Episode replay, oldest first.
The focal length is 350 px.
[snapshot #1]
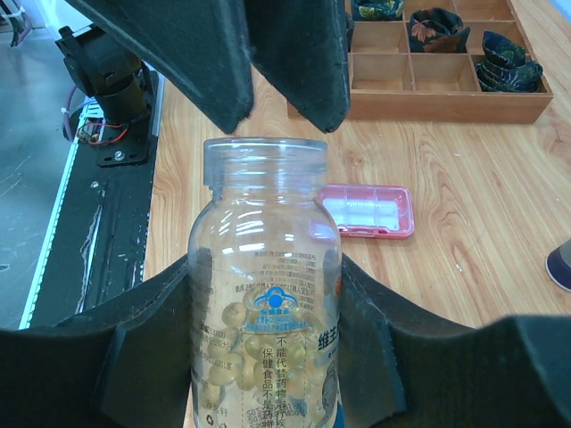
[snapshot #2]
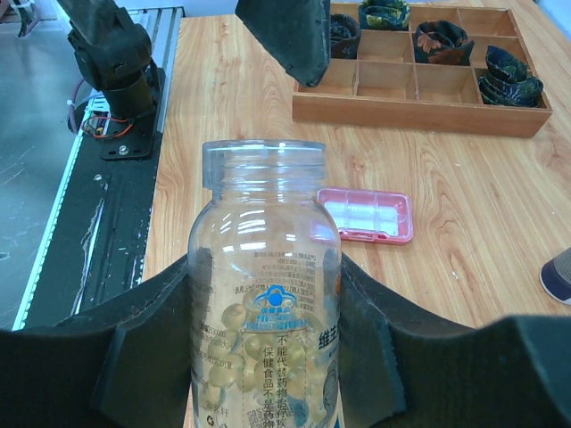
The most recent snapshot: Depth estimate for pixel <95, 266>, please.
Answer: about 398 mm
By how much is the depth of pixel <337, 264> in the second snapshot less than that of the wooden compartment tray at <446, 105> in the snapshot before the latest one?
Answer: 361 mm
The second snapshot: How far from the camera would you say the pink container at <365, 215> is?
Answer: about 418 mm
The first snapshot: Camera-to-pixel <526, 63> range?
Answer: about 450 mm
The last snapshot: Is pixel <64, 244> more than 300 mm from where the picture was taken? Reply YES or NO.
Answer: YES
